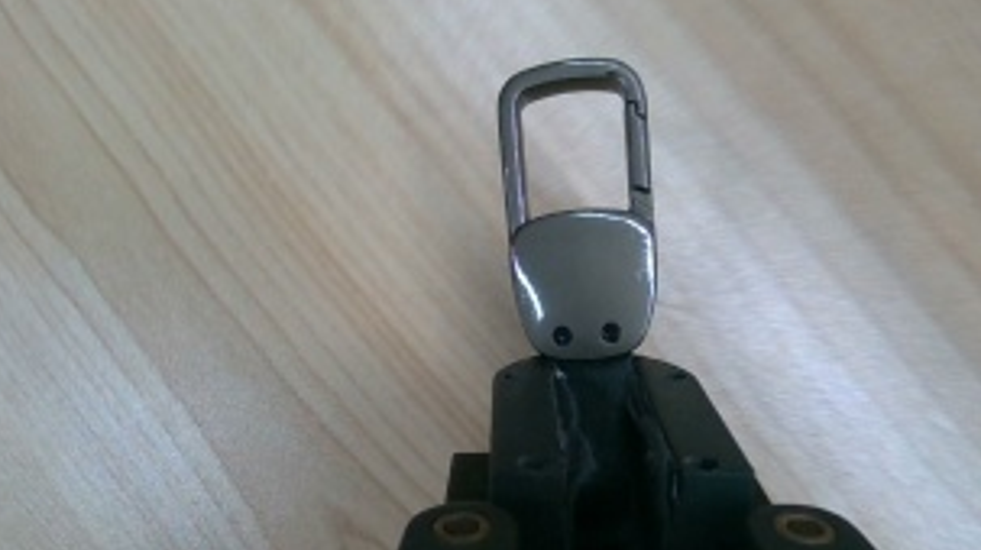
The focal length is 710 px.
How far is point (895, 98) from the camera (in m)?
0.132
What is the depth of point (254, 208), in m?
0.135
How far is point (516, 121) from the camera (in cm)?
8.3
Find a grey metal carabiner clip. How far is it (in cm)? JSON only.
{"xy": [581, 257], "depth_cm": 8.0}
